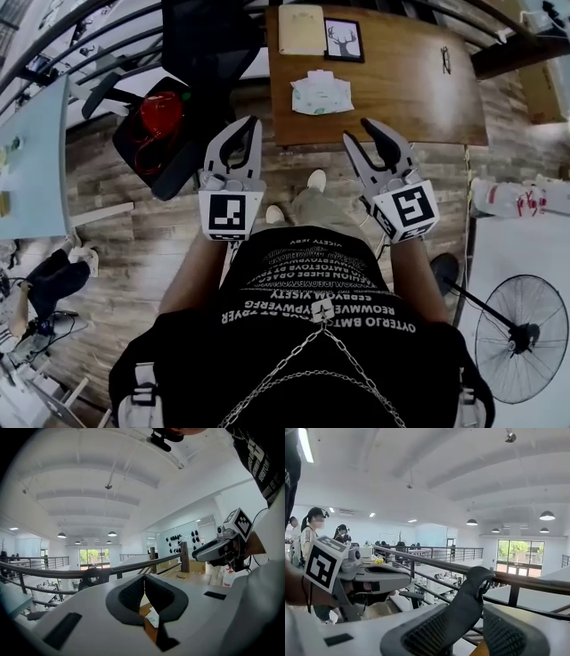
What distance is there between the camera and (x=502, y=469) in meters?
2.644

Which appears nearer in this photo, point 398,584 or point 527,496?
point 398,584

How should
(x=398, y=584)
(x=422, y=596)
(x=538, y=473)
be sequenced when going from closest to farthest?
(x=398, y=584)
(x=422, y=596)
(x=538, y=473)

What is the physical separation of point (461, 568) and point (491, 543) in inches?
217.31

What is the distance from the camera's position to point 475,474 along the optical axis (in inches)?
130.15

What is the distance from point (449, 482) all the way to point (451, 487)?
1.408 ft

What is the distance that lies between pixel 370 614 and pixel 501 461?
4.496 meters

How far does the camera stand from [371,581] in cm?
18.7

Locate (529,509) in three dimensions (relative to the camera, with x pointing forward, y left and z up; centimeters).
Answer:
(400.0, -493.3, 176.6)

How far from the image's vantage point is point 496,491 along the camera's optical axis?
143.59 inches

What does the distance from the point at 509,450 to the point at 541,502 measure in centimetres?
296.5

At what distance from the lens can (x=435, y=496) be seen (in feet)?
17.395

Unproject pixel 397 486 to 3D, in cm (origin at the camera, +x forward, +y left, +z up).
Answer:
(471.1, 134.2, 230.5)

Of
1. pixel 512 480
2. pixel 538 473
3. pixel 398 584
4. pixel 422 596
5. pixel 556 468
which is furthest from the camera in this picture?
pixel 512 480

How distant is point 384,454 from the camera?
2.860m

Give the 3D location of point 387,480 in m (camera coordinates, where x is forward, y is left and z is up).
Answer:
(4.219, 1.642, 2.314)

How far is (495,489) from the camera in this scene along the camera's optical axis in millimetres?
3660

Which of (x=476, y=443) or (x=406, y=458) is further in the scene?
(x=406, y=458)

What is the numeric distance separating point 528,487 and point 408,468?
4155mm

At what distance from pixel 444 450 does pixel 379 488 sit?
3.056 metres

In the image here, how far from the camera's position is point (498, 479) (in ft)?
10.589

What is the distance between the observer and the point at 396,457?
10.086 ft

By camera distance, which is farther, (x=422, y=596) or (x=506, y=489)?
(x=506, y=489)
